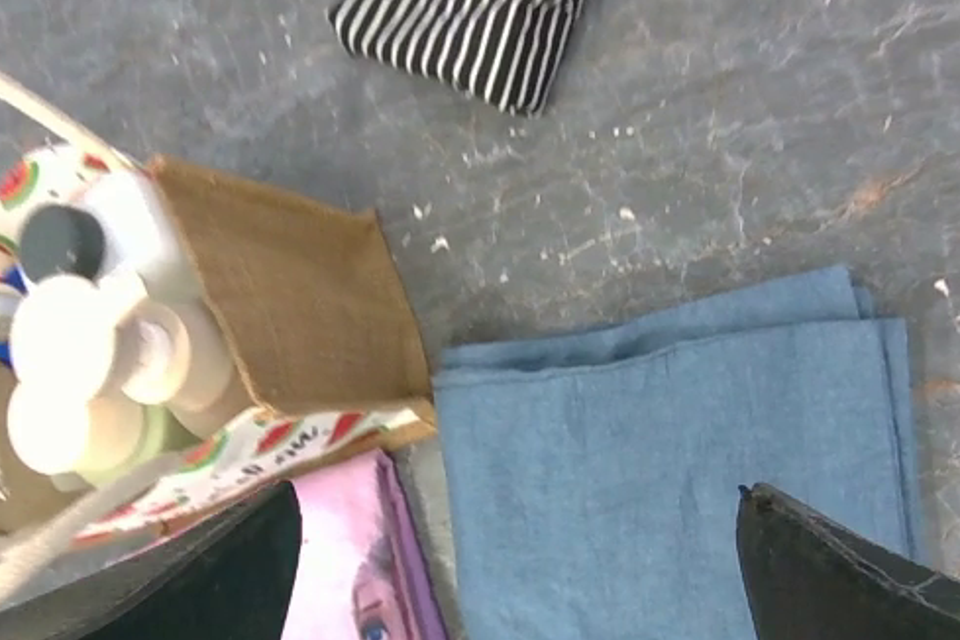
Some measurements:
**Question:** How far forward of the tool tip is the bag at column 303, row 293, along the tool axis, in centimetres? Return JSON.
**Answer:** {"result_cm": 20.2}

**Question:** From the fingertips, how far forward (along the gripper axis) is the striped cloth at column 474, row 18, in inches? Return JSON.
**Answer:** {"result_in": 13.5}

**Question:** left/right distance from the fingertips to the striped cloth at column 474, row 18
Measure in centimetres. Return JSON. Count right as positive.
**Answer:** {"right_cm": -2.3}

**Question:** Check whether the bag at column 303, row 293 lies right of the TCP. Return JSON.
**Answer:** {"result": false}

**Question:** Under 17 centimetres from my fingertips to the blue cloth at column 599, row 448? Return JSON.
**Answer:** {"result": false}

